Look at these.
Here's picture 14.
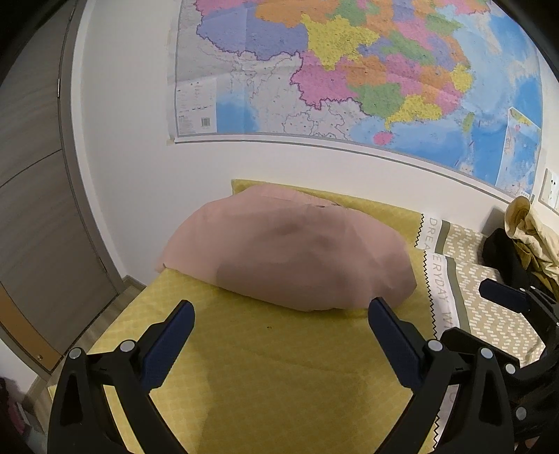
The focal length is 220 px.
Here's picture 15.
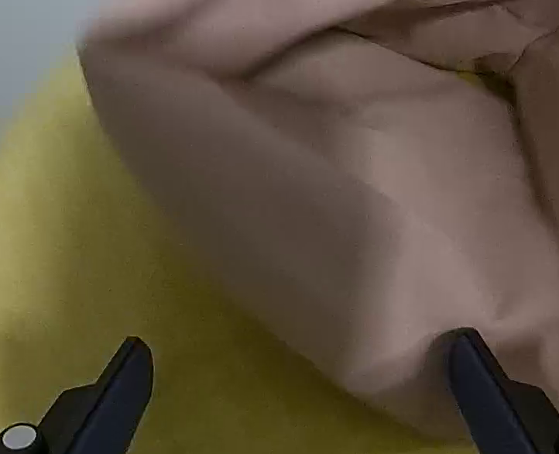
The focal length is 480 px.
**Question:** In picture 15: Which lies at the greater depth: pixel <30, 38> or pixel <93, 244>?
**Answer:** pixel <30, 38>

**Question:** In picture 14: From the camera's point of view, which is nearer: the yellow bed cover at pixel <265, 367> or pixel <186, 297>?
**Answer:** yellow bed cover at pixel <265, 367>

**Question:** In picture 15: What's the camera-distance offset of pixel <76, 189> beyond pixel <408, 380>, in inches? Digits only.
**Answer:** 3

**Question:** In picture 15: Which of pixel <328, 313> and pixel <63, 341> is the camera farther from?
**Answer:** pixel <63, 341>

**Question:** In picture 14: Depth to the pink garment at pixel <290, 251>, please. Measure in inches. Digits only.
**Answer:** 11

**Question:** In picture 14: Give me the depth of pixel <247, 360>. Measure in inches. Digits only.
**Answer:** 8

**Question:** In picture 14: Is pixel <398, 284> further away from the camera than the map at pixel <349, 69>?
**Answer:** No

